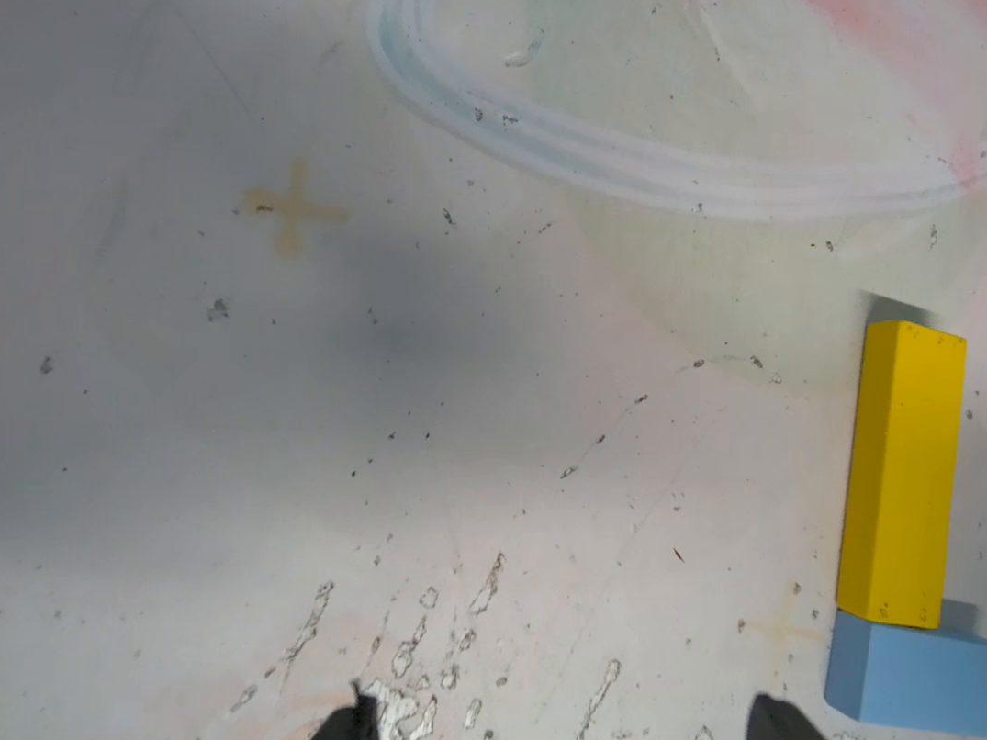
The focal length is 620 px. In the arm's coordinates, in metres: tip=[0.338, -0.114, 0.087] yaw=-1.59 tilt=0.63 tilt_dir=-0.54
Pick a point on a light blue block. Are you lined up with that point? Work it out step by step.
Light blue block: pixel (916, 679)
Spot straight below the gripper: (468, 578)
Offset right in the image: about 0.138 m
Offset up in the image: about -0.037 m
Image right, in the arm's axes = (cos(yaw), sin(yaw)) = (cos(-1.59), sin(-1.59)) = (-0.019, -1.000)
Image up, in the arm's axes = (-sin(yaw), cos(yaw)) = (1.000, -0.019)
Move = offset right * image right + offset up * image up = 0.138 * (-0.019, -1.000) + (-0.037) * (1.000, -0.019) = (-0.040, -0.137) m
New position = tip + move = (0.338, -0.114) + (-0.040, -0.137) = (0.298, -0.251) m
Length of the move = sqrt((-0.040)^2 + (-0.137)^2) = 0.143 m
Lined up (within 0.02 m)? 0.143 >= 0.02, so no
